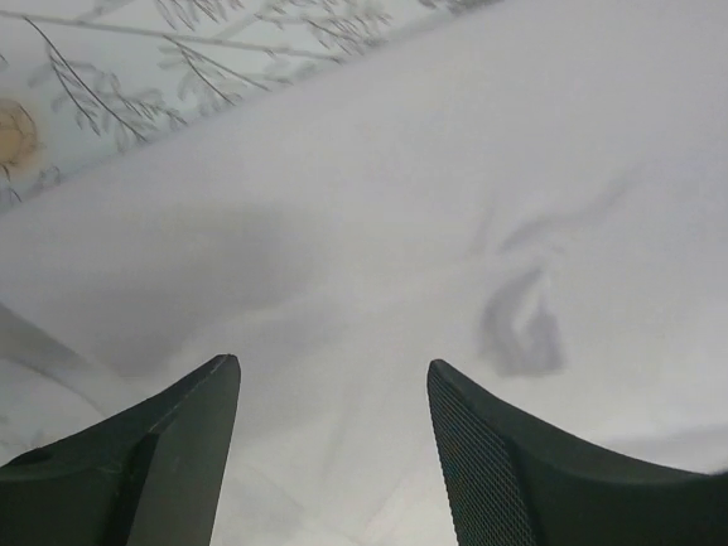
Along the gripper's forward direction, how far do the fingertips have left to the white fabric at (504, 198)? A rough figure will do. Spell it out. nine centimetres
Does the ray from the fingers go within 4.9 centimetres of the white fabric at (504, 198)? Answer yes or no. no
